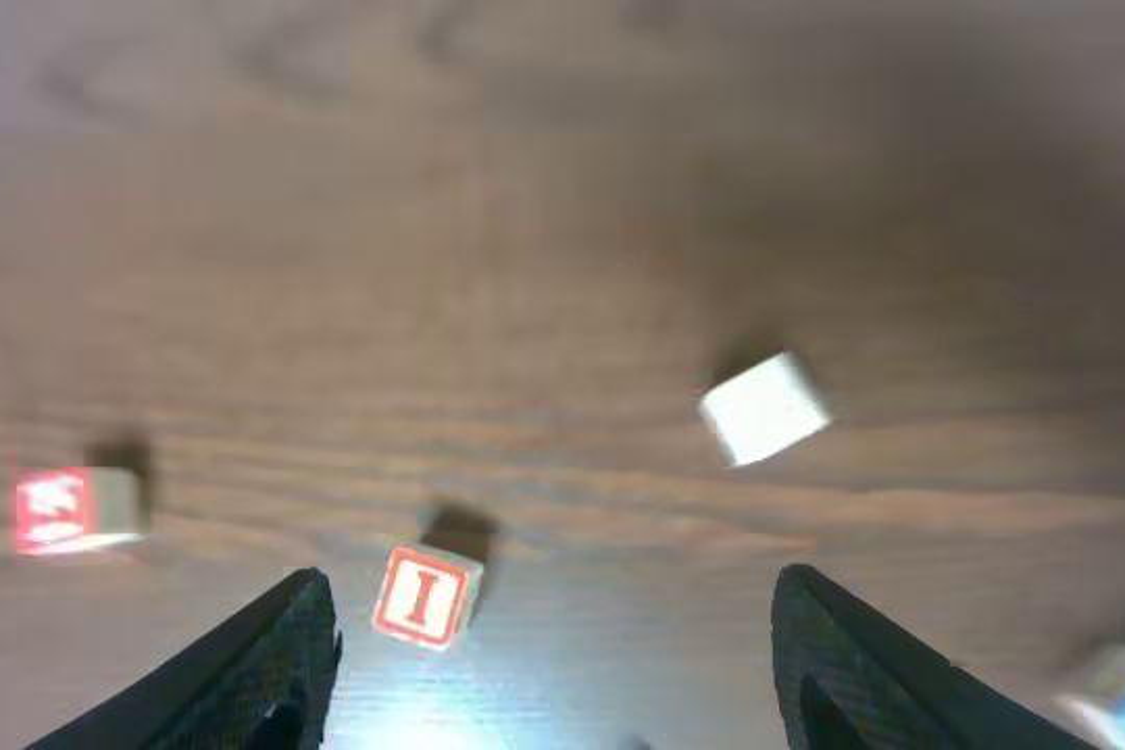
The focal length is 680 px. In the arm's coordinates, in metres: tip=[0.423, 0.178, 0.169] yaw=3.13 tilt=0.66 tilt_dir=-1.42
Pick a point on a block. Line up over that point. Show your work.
Block: pixel (76, 503)
Spot straight below the gripper: (604, 560)
Gap right in the image ≈ -0.210 m
Gap up in the image ≈ 0.021 m
Image right, in the arm's axes = (cos(yaw), sin(yaw)) = (cos(3.13), sin(3.13)) = (-1.000, 0.012)
Image up, in the arm's axes = (-sin(yaw), cos(yaw)) = (-0.012, -1.000)
Move = gap right × image right + gap up × image up = -0.210 × (-1.000, 0.012) + 0.021 × (-0.012, -1.000) = (0.210, -0.024) m
Goal = tip + move = (0.423, 0.178) + (0.210, -0.024) = (0.633, 0.154) m
Distance to move = √(0.210² + (-0.024)²) = 0.211 m
Lined up before the move (within 0.02 m)? 0.211 ≥ 0.02, so no
